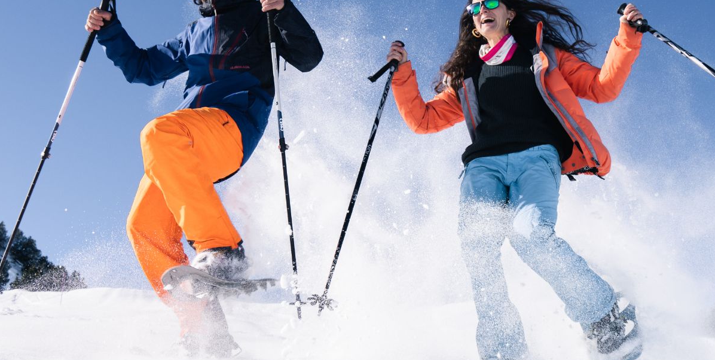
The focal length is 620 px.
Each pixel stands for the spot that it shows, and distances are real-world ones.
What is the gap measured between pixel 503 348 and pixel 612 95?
1.41 m

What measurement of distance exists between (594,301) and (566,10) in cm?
185

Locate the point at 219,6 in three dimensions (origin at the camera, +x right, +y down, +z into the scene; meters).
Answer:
(-0.78, -0.98, 3.59)

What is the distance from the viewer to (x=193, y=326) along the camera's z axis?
303cm

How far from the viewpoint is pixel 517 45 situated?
345cm

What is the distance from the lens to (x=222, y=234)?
2.96 metres

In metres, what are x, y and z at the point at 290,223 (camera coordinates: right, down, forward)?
(-0.35, 0.24, 3.36)

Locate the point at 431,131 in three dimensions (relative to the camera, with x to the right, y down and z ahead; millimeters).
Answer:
(445, -286, 3693)

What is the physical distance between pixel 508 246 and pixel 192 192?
115 inches

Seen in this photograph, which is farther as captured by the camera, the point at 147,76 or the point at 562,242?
the point at 147,76

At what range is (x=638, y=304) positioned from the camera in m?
3.43

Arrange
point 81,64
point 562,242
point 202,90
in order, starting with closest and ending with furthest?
point 562,242
point 202,90
point 81,64

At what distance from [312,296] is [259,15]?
1.58 metres

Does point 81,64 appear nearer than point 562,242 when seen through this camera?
No

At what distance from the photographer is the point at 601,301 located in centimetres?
278

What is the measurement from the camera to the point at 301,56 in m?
3.42

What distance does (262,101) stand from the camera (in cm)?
345

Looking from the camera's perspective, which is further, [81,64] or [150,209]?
[81,64]

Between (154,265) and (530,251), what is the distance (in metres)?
1.87

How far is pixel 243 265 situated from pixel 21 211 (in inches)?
75.9

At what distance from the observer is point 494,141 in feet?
10.5

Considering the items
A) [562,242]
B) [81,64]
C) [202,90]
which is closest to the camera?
[562,242]

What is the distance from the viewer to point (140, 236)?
127 inches
